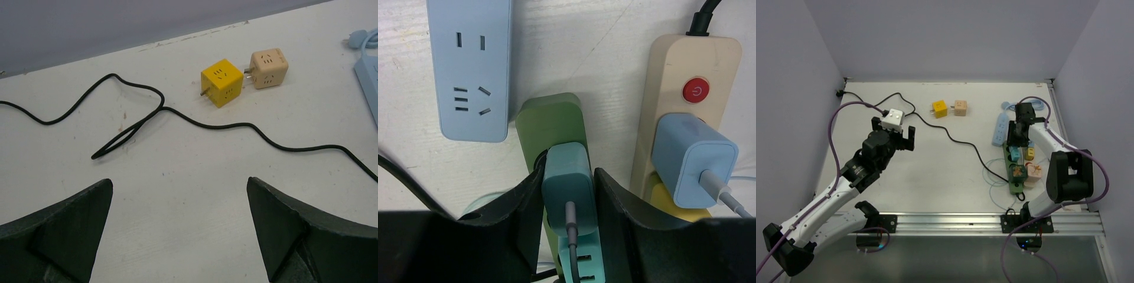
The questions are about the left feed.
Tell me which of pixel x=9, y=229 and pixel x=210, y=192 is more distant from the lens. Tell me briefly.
My answer is pixel x=210, y=192.
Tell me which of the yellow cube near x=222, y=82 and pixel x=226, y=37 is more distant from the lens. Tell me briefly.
My answer is pixel x=226, y=37.
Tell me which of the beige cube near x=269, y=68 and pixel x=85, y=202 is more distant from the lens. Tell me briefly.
My answer is the beige cube near x=269, y=68.
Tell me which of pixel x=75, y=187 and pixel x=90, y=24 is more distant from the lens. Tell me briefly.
My answer is pixel x=90, y=24.
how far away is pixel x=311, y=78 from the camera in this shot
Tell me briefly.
It's roughly 48.9 cm from the lens.
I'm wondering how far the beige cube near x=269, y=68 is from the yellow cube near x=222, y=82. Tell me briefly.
The distance is about 9.8 cm.
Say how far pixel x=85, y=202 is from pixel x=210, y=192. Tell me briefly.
approx 29.7 cm
